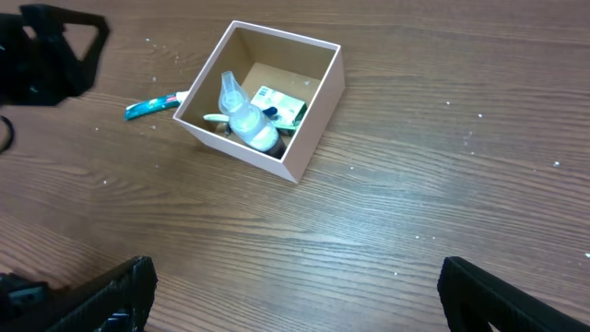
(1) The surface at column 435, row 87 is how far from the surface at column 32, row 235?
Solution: 751 mm
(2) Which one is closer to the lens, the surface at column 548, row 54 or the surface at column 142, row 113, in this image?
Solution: the surface at column 548, row 54
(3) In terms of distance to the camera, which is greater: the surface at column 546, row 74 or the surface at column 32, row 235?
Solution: the surface at column 32, row 235
